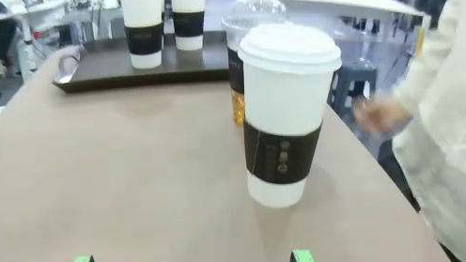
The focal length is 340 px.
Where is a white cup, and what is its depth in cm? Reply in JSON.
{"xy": [285, 114], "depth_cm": 28.1}
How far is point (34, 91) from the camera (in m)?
0.610
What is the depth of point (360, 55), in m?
3.783
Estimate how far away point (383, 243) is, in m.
0.305
